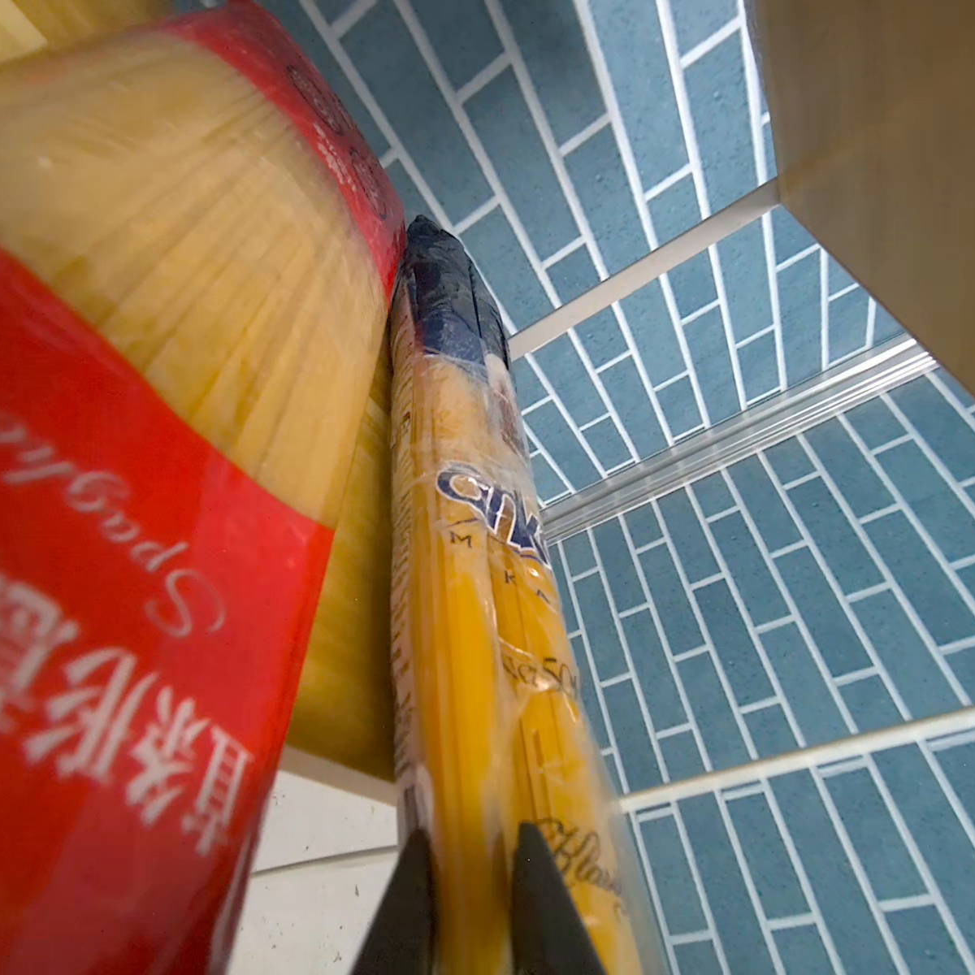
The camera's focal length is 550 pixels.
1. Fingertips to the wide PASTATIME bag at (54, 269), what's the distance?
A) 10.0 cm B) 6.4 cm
A) 10.0 cm
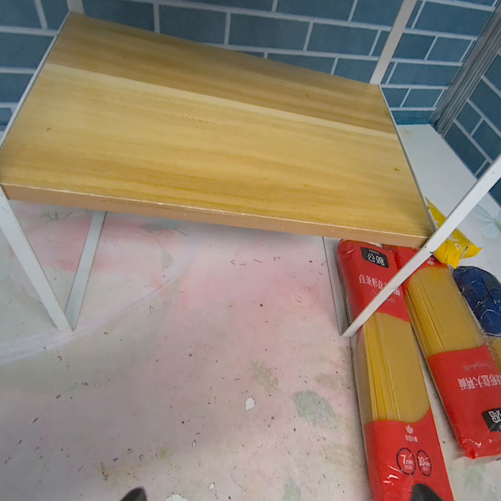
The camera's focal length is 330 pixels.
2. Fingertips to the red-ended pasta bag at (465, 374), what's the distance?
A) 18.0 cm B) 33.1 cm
B) 33.1 cm
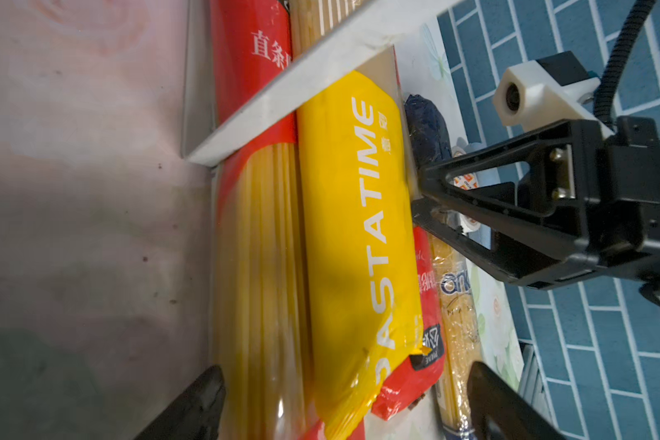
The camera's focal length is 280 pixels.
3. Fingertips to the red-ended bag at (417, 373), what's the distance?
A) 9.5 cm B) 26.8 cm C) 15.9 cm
A) 9.5 cm
